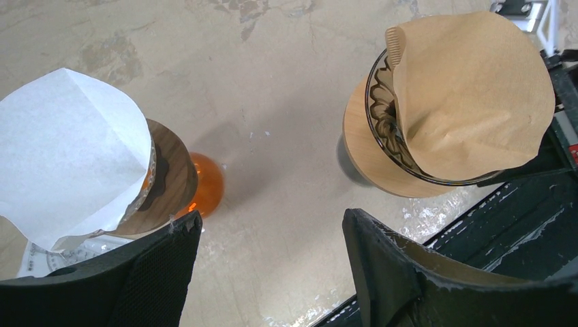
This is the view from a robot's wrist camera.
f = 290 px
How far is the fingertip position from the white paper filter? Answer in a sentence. The fingertips are 14.0 centimeters from the white paper filter.
